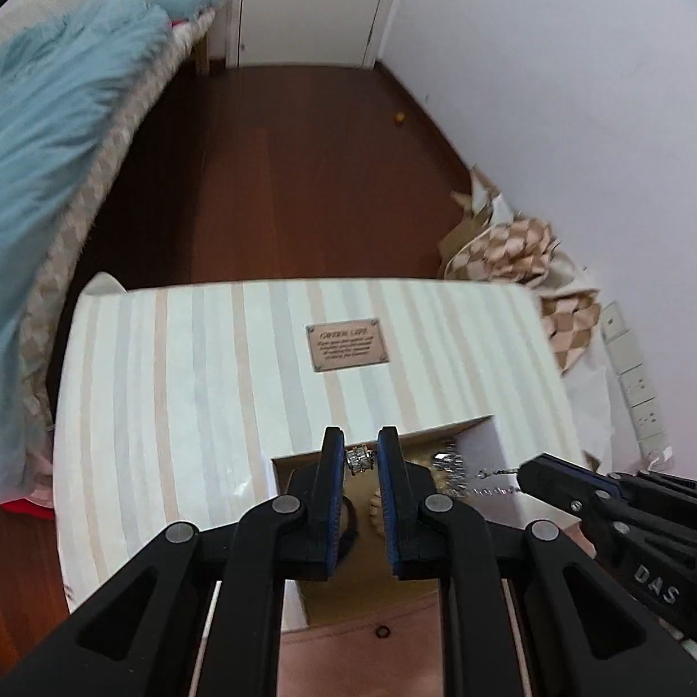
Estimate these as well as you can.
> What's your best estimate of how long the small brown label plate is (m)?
0.073 metres.
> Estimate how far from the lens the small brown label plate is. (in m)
The camera is 0.340 metres from the small brown label plate.
